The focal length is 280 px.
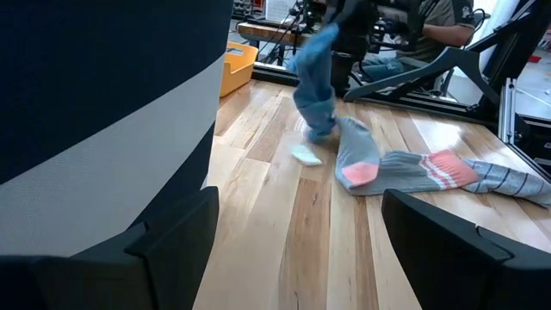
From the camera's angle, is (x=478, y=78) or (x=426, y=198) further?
(x=478, y=78)

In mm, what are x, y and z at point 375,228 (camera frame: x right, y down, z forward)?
(113, 82, 320)

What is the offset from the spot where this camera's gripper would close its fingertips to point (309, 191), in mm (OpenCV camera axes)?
(31, 25, 254)

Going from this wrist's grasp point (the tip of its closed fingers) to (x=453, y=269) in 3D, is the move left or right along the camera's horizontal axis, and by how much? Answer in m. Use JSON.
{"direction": "right", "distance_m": 0.035}

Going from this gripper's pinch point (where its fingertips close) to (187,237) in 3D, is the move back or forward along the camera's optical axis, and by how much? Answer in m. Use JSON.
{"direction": "back", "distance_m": 0.033}

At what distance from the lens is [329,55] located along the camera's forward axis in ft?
1.325

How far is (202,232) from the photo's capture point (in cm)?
8.7

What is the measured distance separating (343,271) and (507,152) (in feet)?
1.810

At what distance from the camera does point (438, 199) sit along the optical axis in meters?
0.392

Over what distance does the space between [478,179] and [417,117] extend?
0.309 metres

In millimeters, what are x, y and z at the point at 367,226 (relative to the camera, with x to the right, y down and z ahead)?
(104, 80, 323)

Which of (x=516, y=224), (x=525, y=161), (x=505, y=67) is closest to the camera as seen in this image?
(x=516, y=224)

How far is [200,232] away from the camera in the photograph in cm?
8.6

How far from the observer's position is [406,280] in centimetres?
26.4

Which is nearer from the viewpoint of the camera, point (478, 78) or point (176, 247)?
point (176, 247)

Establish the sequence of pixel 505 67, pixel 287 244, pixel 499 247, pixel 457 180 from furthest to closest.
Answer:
1. pixel 505 67
2. pixel 457 180
3. pixel 287 244
4. pixel 499 247

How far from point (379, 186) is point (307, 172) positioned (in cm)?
10.1

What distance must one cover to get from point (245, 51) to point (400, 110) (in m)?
0.443

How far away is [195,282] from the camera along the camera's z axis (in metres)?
0.084

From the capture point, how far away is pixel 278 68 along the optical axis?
86.8cm

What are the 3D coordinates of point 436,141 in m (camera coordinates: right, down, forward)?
(0.334, -0.033, 0.581)

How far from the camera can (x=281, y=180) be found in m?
0.378

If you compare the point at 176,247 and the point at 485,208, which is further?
the point at 485,208

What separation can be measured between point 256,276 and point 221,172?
16.2 cm

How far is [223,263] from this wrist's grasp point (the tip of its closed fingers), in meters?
0.172

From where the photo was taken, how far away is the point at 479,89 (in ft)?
2.309

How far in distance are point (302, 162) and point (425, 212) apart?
0.344 meters
